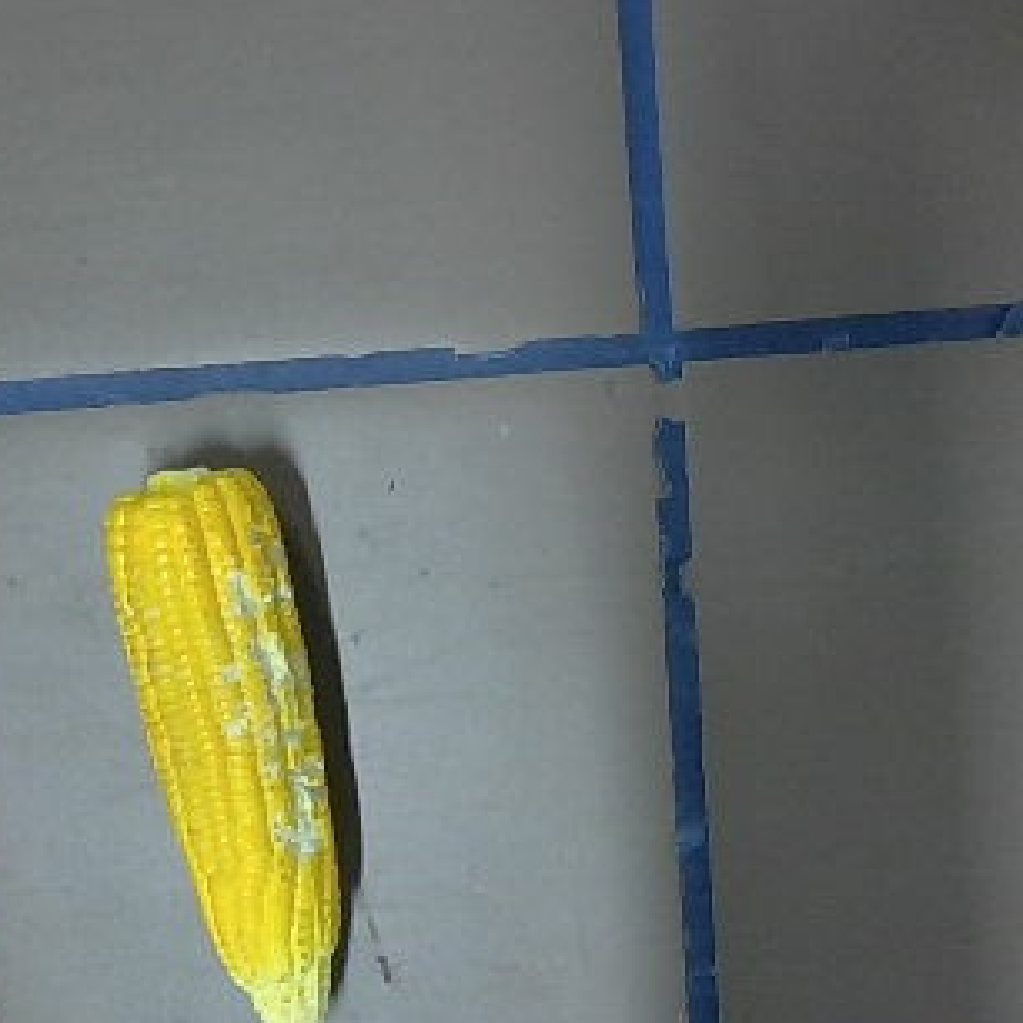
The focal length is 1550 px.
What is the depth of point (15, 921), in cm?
50.4
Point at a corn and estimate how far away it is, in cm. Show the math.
Pixel: (208, 623)
Edge pixels: (159, 777), (319, 743)
Apparent size = √((319 − 159)² + (777 − 743)²) = 164 px
True size ≈ 4.7 cm
Depth = focal length × true size ÷ apparent size = 1550 × 4.7 ÷ 164 = 44.4 cm
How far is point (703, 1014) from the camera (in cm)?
50.2
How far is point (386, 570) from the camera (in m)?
0.482
